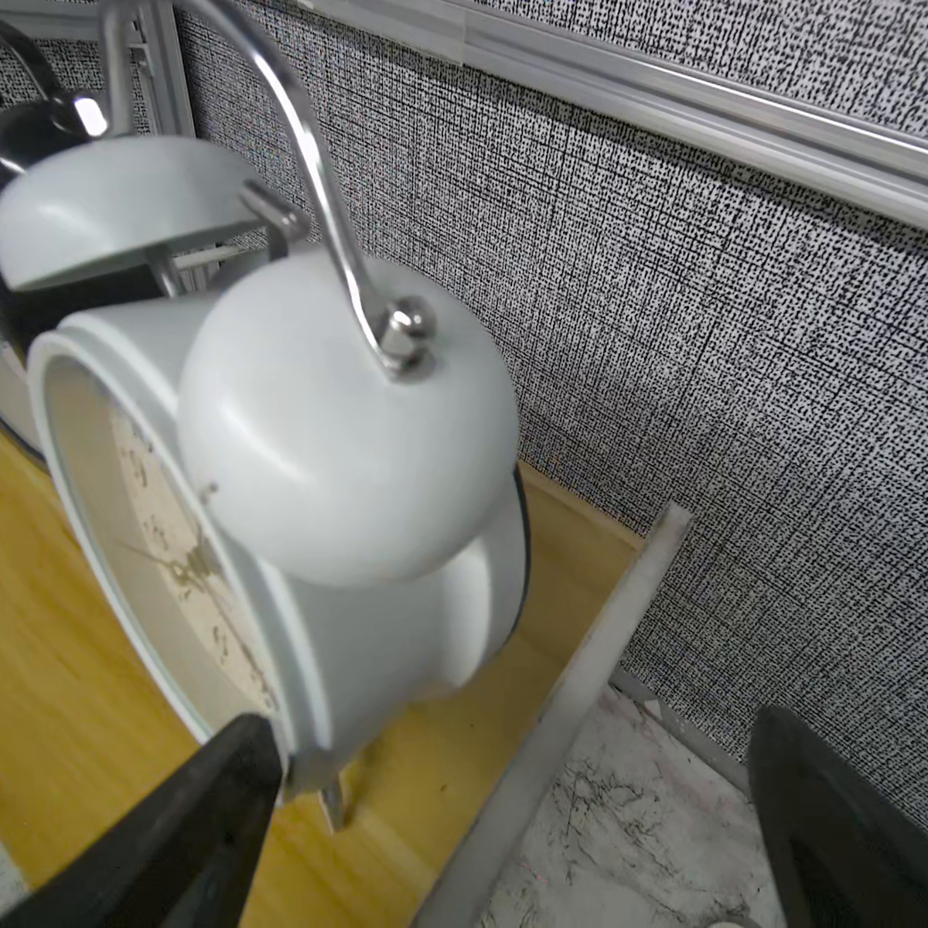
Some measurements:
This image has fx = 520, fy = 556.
Q1. Under 50mm from my fingertips to the white clock? Yes or no?
A1. No.

